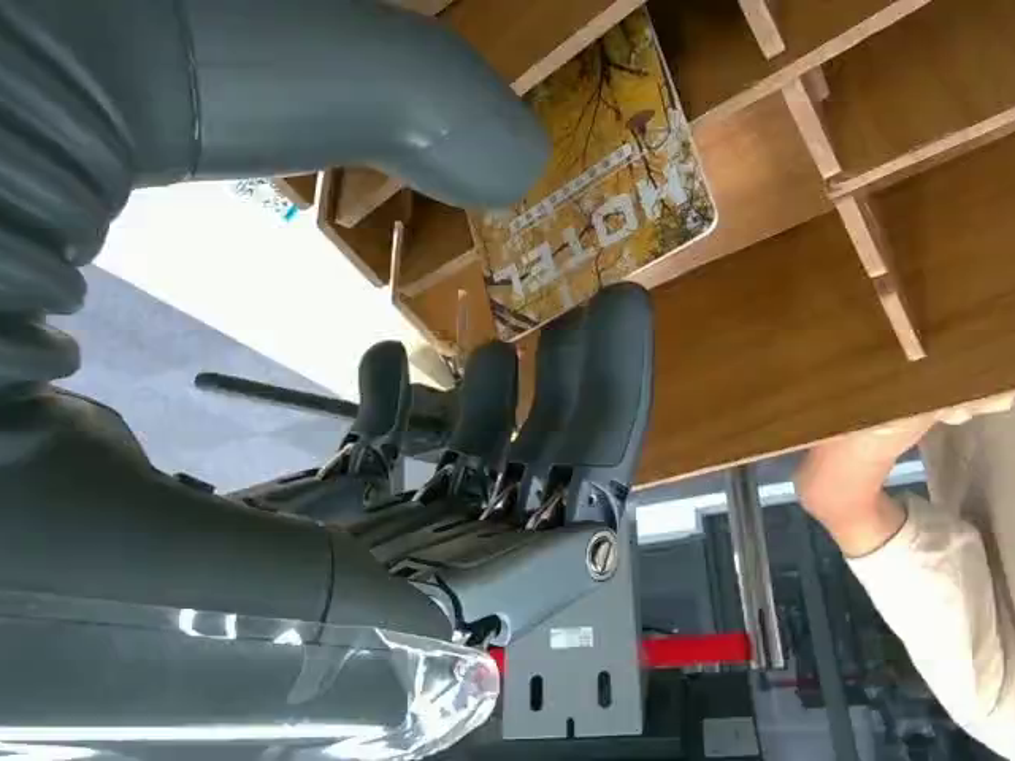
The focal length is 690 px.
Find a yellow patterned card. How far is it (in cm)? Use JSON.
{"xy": [617, 206], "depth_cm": 13.4}
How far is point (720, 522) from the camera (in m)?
3.49
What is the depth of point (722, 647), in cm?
122.6
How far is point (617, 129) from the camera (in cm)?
13.2
